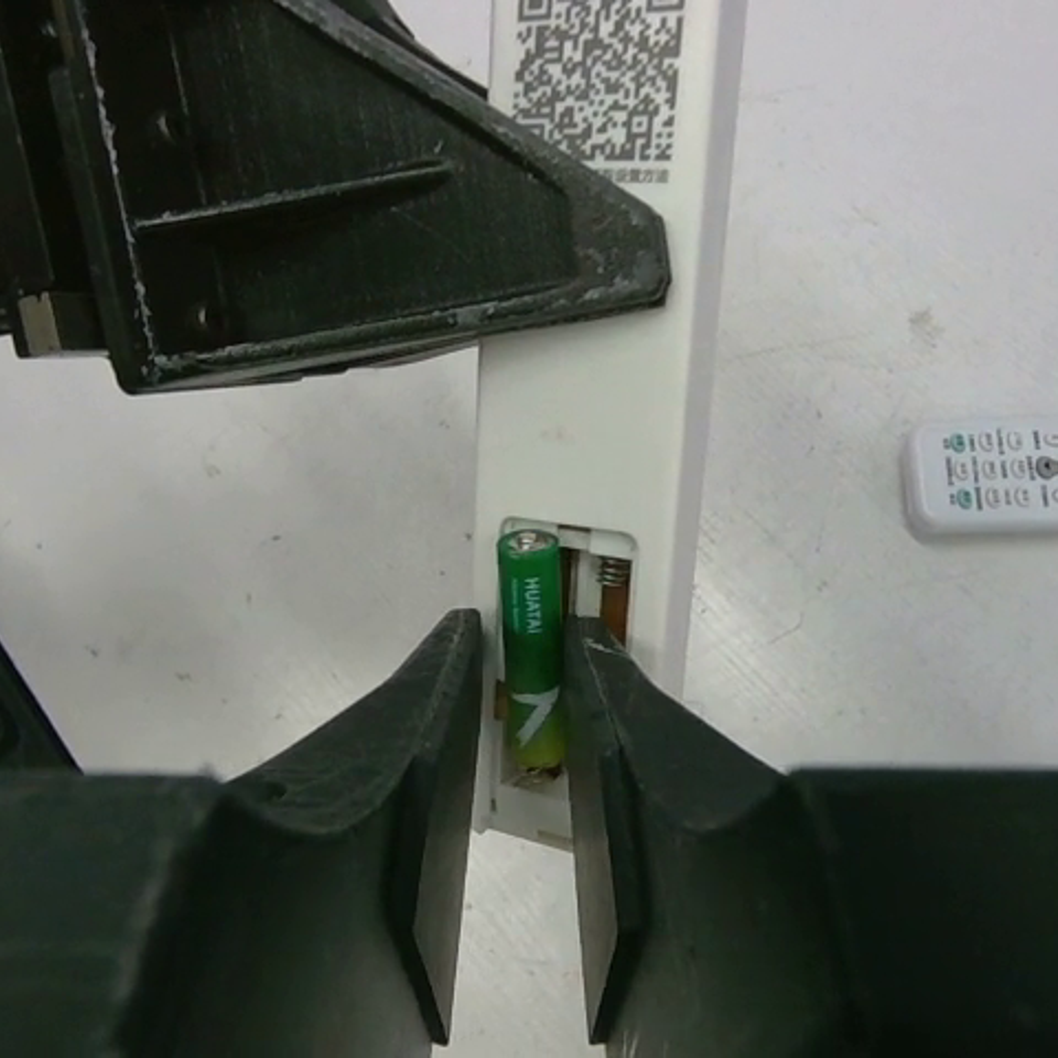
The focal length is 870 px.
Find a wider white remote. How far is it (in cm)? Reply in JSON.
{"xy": [1050, 472], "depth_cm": 35.8}
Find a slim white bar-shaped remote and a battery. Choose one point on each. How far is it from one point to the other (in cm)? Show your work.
Slim white bar-shaped remote: pixel (594, 408), depth ≈ 13.3 cm
Battery: pixel (530, 552), depth ≈ 13.5 cm
Offset in the image plane ≈ 2.4 cm
Depth offset = 13.5 - 13.3 = 0.2 cm
Straight-line distance = √(offset in the image plane² + depth offset²) = √(2.4² + 0.2²) = 2.4 cm
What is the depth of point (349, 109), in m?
0.13
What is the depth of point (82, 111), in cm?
12.7
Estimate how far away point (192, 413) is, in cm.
45.5
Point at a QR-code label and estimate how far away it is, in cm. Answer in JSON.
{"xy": [598, 67], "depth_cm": 12.4}
